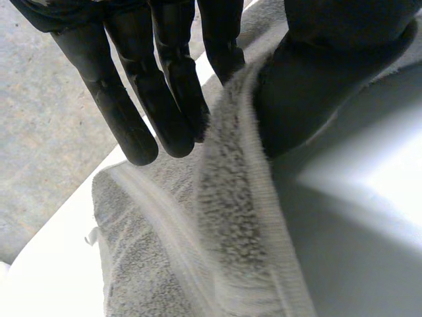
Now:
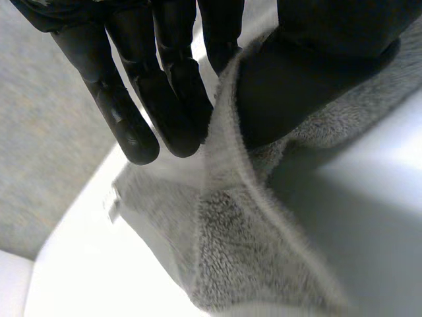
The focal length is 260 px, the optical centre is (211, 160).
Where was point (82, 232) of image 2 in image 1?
[57, 244]
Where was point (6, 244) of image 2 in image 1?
out of view
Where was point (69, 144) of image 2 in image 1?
[59, 157]
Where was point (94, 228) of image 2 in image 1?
[68, 242]
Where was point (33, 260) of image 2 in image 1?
[10, 264]
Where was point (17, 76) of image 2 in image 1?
[17, 91]
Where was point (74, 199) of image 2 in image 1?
[58, 209]
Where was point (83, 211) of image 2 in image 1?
[62, 223]
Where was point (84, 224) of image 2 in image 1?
[60, 237]
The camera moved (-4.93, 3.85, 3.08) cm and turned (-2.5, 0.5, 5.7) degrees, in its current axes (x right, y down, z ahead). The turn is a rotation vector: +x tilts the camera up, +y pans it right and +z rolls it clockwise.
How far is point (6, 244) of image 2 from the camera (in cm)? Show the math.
Match in image 1: out of view, so can't triangulate
Depth by eye ~ 55.5 cm
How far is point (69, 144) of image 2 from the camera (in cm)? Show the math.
Match in image 1: (59, 157)
Lens distortion: small
With the camera's turn undone = (59, 157) rotated by (2.5, -0.5, -5.7) degrees = (56, 161)
Parallax in y = 161 - 144 = 17 px
Pixels from centre = 161 - 160 = 1 px
Depth = (focal length * move down - pixels from centre * move ahead) / parallax = (260 * 3.85 - 1 * 3.08) / 17 = (1001 - 3.08) / 17 = 997.92 / 17 = 58.7 cm
